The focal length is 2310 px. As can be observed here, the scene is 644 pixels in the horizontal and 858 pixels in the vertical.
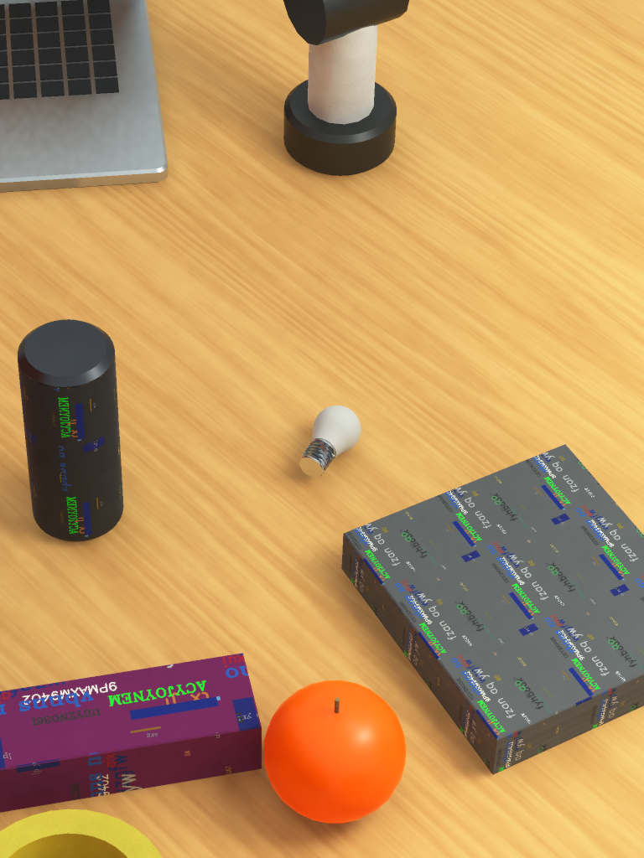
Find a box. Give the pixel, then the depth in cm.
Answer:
(513, 603), 127.3 cm

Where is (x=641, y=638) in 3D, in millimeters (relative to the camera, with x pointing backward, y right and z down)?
(-1257, 174, 114)

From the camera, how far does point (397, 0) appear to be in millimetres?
1497

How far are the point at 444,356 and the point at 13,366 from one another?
0.883ft

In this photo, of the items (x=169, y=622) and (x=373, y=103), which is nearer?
(x=169, y=622)

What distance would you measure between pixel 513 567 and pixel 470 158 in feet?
1.313

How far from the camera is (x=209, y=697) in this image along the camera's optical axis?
1215 millimetres

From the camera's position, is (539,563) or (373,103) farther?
(373,103)

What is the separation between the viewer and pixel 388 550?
129.7 cm

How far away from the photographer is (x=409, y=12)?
1.709 metres

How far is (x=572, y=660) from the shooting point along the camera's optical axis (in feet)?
4.087

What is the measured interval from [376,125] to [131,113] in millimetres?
174

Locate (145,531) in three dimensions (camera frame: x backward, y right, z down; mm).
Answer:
(-1346, -103, 60)

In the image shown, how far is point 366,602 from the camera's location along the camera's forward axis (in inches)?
51.62

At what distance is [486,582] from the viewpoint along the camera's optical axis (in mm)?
1283

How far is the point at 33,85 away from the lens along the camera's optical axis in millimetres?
1616

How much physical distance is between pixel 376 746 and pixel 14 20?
72.1 centimetres

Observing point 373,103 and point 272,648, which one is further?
point 373,103
